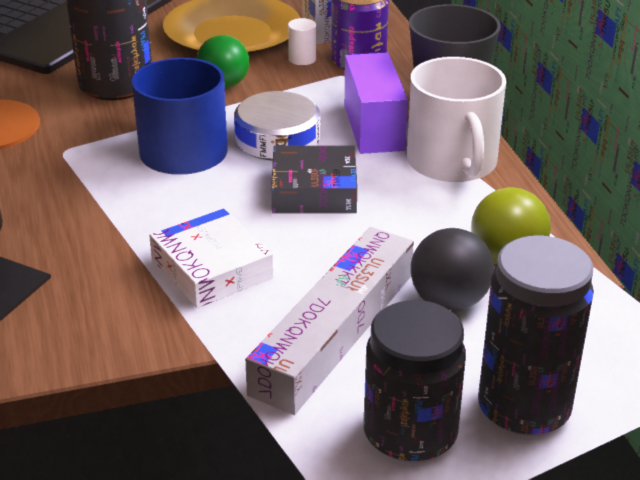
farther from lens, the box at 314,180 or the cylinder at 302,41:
the cylinder
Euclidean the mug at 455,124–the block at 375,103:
0.088 m
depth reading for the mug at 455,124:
1.040 m
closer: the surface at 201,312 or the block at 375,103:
the surface at 201,312
